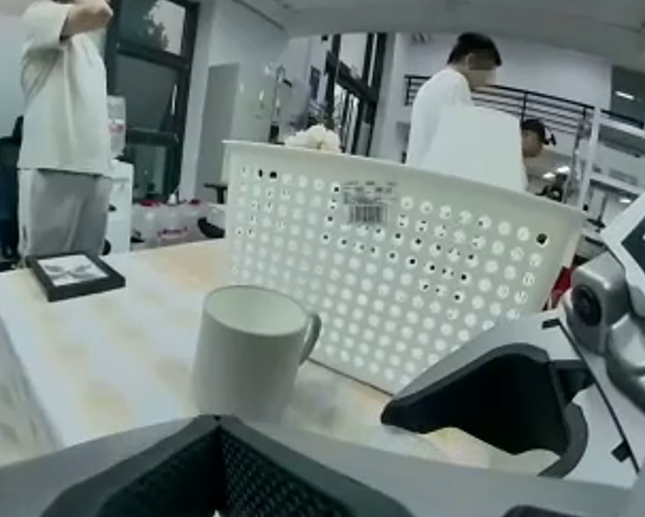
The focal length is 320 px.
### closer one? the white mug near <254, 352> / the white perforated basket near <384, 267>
Should be the white mug.

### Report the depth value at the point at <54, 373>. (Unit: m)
0.207 metres, roughly.

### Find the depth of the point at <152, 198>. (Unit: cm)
286.1 centimetres, roughly.

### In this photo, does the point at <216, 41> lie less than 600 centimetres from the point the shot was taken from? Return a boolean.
true

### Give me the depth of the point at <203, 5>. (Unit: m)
About 2.624 metres from the camera.

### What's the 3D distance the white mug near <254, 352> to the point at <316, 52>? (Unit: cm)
approx 502.5 centimetres

